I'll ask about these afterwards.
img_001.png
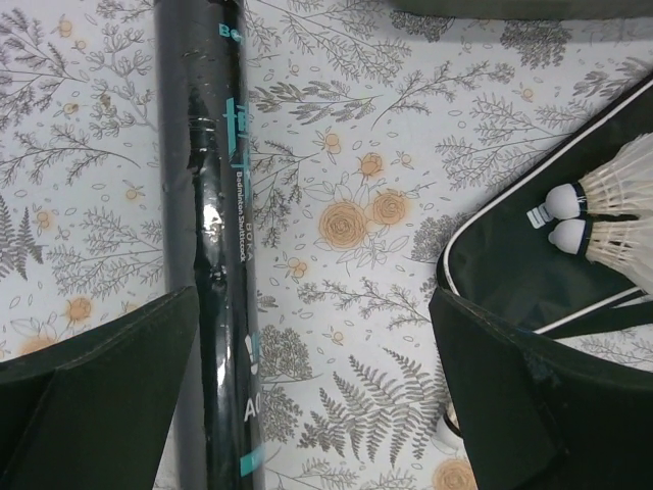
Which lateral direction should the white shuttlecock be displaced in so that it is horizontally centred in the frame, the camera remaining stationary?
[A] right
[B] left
[B] left
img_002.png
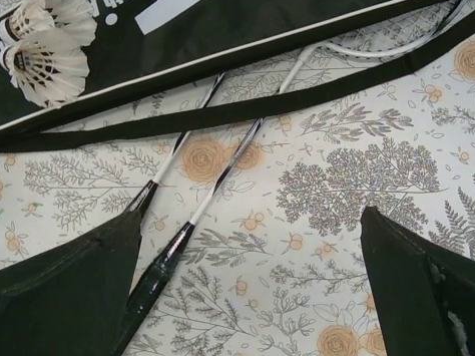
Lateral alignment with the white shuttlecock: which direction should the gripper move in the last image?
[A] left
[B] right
[A] left
